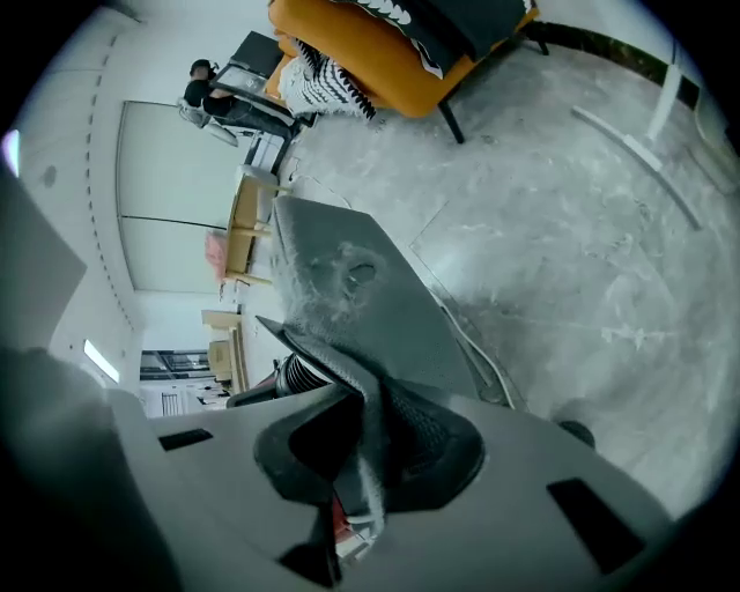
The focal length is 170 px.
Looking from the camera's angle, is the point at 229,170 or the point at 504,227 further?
the point at 229,170

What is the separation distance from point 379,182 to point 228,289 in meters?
3.854

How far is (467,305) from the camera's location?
0.387 meters

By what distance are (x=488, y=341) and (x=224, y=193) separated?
3.510 metres

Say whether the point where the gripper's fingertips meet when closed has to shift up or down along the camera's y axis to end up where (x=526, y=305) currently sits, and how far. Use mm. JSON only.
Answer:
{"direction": "up", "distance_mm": 39}

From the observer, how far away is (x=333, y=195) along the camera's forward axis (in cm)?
82.9

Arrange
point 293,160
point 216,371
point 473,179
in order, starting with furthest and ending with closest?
point 216,371
point 293,160
point 473,179

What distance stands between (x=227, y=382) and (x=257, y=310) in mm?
4057

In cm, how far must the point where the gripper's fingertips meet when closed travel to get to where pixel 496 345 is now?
36.9

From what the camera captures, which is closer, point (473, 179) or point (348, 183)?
point (473, 179)

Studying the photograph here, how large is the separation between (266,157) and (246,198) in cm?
187.9

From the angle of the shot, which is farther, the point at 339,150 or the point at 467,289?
the point at 339,150

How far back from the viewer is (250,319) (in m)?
2.655

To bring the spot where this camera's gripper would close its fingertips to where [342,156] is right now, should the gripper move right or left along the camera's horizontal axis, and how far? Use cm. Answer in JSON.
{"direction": "left", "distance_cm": 14.6}

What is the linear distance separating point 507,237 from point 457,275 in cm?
14.6

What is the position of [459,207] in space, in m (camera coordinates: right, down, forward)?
(0.230, -0.239, 0.398)

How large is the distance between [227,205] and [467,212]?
339.4cm

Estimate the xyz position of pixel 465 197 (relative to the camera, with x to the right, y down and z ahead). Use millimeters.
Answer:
(244, -264, 384)

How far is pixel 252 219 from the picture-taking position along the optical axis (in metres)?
0.774

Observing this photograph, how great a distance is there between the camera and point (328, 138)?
3.100 ft

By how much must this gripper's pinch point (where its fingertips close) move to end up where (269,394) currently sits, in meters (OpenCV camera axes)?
(-0.083, 0.032, 0.026)

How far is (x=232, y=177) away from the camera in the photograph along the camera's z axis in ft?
6.260

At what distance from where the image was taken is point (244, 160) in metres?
1.812

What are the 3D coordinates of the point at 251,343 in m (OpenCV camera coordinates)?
(-2.045, 0.765, 2.623)

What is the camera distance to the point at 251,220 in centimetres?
76.4

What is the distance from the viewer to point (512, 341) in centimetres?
31.1

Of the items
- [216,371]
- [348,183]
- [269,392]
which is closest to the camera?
[269,392]
